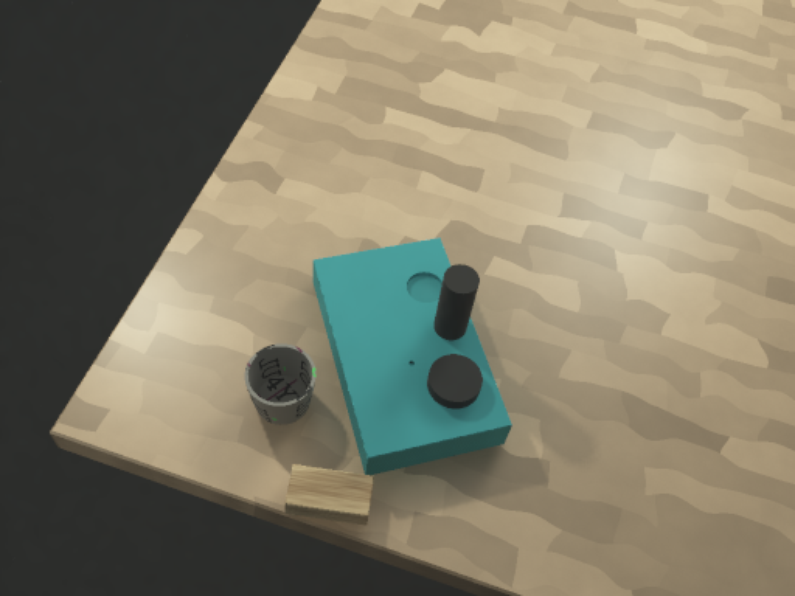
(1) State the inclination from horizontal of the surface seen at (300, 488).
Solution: 0°
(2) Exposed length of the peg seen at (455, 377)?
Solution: 1.1 cm
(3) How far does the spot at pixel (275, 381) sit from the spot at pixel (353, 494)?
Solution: 11.9 cm
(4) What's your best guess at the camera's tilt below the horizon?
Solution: 55°
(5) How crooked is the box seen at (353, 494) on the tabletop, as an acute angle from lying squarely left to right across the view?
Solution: 7°
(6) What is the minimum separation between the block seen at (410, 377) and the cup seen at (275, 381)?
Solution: 2.2 cm
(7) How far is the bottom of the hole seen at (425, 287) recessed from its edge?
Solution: 0.5 cm
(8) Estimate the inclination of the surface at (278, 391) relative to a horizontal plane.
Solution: 0°
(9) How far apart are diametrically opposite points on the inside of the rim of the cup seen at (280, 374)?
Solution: 4.8 cm
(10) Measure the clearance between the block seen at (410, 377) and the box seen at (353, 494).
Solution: 0.7 cm
